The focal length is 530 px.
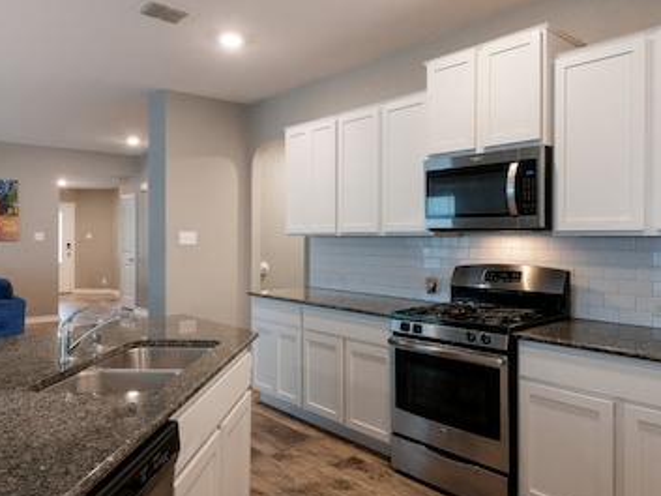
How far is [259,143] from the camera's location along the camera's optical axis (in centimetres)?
499

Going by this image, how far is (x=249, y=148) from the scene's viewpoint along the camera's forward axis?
5.10 m

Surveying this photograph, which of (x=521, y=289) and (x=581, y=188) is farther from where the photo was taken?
(x=521, y=289)

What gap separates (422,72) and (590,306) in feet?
6.12

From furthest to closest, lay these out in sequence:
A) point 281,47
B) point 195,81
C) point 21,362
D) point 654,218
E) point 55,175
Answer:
point 55,175 > point 195,81 > point 281,47 > point 654,218 > point 21,362

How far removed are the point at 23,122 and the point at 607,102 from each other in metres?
6.15

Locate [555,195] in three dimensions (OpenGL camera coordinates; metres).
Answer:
(1.09, 0.25, -2.51)

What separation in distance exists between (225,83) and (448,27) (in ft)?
6.44

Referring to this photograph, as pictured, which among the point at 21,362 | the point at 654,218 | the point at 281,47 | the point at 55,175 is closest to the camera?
the point at 21,362

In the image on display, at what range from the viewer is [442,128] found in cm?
291

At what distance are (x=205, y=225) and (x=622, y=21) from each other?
3.55m

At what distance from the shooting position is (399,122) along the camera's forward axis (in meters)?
3.28

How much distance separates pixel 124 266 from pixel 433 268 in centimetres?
755

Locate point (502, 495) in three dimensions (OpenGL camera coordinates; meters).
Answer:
(0.80, -1.14, -2.41)

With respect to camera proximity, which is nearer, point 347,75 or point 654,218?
point 654,218

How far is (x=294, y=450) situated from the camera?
10.9ft

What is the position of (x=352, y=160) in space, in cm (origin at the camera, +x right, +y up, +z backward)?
(16, 60, -360)

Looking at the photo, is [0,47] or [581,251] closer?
[581,251]

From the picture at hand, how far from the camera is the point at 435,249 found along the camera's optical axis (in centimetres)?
347

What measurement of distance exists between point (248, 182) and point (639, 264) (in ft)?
11.6

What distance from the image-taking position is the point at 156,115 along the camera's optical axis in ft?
15.6

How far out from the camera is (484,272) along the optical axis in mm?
3065

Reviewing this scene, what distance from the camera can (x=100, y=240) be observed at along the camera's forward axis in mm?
11861
